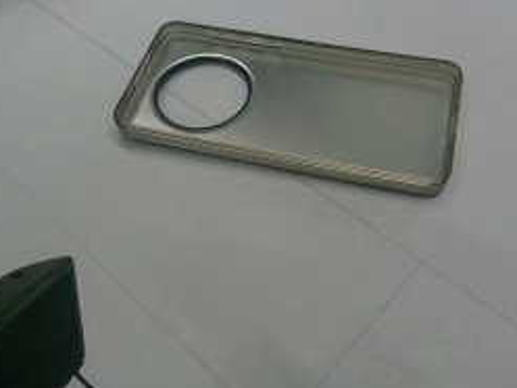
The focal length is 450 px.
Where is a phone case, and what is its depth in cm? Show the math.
Location: (288, 105)
Opposite edges: (133, 73), (455, 132)
Size in pixels = sqrt((455 - 133)^2 + (132 - 73)^2) = 327 px
Real size: about 17.4 cm
Distance = focal length * real size / size in pixels = 450 * 17.4 / 327 = 23.9 cm
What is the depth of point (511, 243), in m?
0.19
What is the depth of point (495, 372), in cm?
17.0
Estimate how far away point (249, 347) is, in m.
0.18
